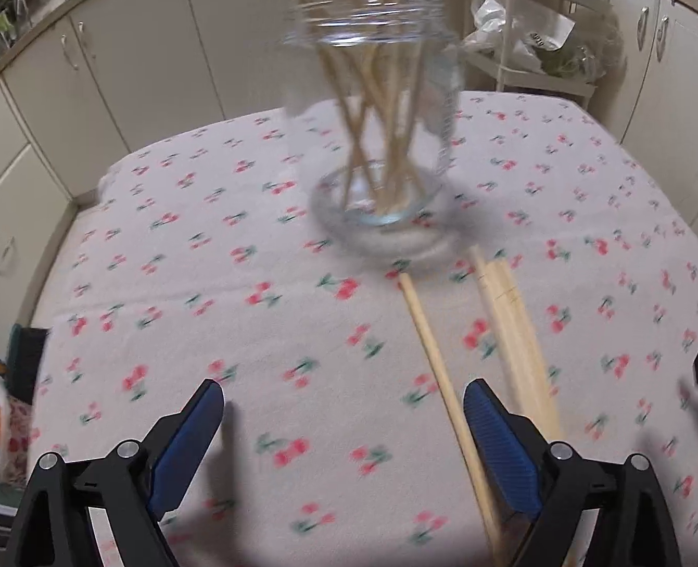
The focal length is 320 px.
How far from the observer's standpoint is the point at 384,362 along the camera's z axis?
0.127 meters

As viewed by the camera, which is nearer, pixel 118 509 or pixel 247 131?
pixel 118 509

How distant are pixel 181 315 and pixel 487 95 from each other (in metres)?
0.323

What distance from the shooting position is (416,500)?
9.4 cm

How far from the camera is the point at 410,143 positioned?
0.130 metres

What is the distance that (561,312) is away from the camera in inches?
5.20

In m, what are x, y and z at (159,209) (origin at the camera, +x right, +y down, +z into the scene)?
(-0.133, -0.053, 0.194)

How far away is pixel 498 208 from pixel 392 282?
0.087 m

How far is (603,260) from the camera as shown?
0.147 meters

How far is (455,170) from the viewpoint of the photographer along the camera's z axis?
196 mm

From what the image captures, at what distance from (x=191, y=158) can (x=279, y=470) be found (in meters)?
0.238

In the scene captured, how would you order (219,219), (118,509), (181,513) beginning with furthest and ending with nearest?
(219,219) > (181,513) > (118,509)

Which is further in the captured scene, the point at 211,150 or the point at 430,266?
the point at 211,150

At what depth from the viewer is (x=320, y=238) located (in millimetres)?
168

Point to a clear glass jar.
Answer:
(375,129)

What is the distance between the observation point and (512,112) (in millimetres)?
242

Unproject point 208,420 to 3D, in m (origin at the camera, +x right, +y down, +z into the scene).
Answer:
(-0.048, 0.046, 0.095)

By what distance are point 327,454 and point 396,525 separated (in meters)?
0.038
